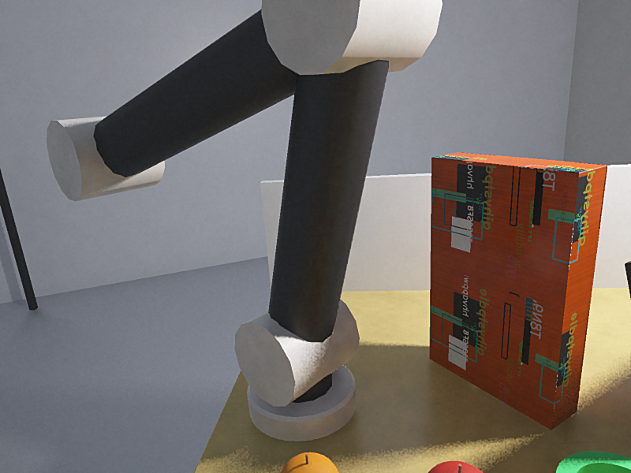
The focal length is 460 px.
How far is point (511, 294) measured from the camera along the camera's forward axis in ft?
1.762

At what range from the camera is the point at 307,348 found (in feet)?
1.700

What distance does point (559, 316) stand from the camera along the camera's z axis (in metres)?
0.491

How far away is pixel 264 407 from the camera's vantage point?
0.550m

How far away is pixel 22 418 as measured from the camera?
170.6 centimetres

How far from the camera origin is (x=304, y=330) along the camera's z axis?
0.515 meters

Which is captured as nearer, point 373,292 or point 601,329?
point 601,329

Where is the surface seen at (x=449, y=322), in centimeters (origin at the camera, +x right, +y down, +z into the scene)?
(18.5, 11.9, 63.4)

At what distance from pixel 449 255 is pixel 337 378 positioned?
219mm

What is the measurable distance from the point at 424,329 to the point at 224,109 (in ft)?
1.636

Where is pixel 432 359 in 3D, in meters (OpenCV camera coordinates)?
(0.174, 0.182, 0.680)

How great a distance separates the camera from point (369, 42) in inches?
14.02

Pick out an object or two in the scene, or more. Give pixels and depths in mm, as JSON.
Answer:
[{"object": "box", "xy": [514, 276], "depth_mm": 528}]

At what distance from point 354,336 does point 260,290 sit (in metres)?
2.150

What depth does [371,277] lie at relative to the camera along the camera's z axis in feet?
3.024

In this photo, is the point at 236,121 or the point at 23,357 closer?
the point at 236,121

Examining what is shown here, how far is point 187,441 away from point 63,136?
49.44 inches

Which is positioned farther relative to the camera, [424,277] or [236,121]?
[424,277]
